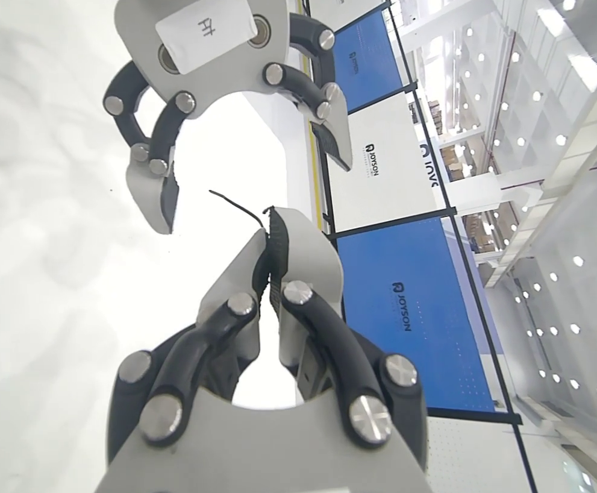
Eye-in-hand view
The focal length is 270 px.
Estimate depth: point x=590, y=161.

Approx. 10.0 ft.

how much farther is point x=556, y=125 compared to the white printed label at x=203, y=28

Approx. 10.5 ft.

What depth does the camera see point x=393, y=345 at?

Approx. 5.7 ft.

